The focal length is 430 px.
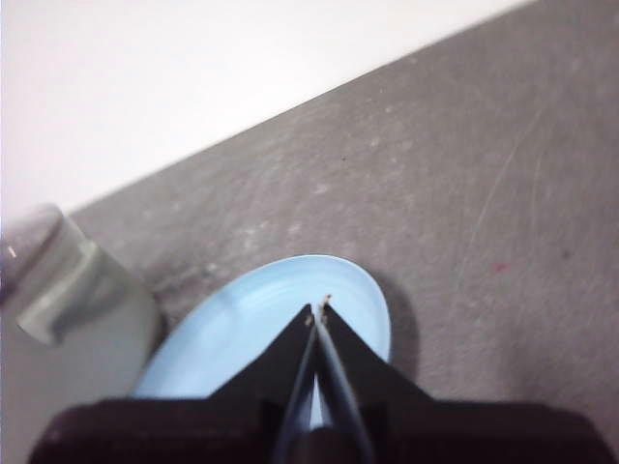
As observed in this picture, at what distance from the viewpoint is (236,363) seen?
12.97 inches

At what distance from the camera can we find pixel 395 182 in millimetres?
419

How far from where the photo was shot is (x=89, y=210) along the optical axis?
940mm

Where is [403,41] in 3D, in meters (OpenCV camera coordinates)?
(0.138, -0.303, 0.698)

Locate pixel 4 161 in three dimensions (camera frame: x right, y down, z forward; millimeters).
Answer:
(-672, -148, 938)

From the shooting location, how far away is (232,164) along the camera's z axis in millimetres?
701

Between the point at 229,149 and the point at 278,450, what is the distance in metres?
0.745

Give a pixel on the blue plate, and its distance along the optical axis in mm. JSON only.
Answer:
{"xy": [251, 324], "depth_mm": 353}

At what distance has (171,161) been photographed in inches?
35.11

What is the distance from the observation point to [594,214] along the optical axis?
0.899 feet

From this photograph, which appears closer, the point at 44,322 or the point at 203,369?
the point at 44,322

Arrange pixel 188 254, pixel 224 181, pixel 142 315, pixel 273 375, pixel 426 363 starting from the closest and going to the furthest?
1. pixel 273 375
2. pixel 426 363
3. pixel 142 315
4. pixel 188 254
5. pixel 224 181

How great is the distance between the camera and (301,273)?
350 mm

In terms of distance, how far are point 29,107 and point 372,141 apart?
72.6cm

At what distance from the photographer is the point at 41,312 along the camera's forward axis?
0.266 meters

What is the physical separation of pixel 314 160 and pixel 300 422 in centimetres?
47.6

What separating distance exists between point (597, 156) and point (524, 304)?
0.458 feet

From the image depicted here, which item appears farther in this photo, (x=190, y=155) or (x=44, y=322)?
(x=190, y=155)
